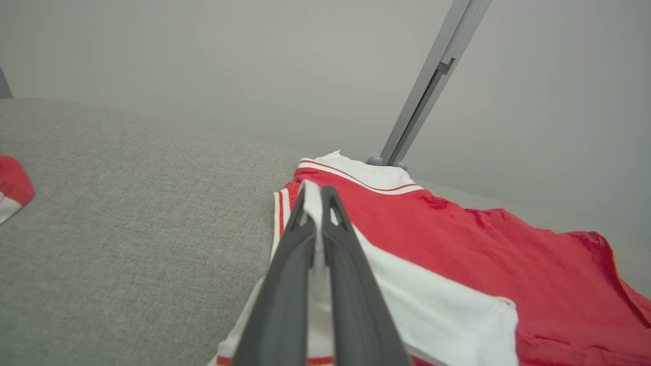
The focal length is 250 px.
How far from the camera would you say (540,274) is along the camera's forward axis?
24.2cm

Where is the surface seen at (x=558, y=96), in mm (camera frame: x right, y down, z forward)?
(534, -197, 546)

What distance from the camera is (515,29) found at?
18.79 inches

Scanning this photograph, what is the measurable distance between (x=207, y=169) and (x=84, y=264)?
12.6cm

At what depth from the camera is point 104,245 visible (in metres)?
0.162

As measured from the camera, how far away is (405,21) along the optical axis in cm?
47.4

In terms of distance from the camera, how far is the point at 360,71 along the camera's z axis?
531mm

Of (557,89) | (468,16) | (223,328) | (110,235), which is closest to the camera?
(223,328)

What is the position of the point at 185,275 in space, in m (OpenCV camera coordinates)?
(-0.090, 0.060, 0.161)

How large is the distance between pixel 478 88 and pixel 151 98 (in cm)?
76.3

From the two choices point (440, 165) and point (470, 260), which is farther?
point (440, 165)

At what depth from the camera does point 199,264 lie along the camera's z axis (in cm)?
16.9

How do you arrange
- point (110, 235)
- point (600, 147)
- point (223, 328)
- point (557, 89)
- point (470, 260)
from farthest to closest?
point (600, 147)
point (557, 89)
point (470, 260)
point (110, 235)
point (223, 328)

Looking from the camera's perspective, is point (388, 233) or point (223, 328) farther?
point (388, 233)

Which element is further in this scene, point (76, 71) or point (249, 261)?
point (76, 71)

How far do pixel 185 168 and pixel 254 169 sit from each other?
68 mm

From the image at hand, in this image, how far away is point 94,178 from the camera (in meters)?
0.204

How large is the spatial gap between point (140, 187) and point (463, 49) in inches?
23.83

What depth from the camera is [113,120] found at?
28.5 centimetres

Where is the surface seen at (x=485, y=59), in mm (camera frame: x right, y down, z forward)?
(338, -263, 513)

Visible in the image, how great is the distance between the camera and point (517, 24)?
0.472m

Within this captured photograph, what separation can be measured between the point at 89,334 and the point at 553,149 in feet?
2.893

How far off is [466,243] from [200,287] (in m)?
0.240
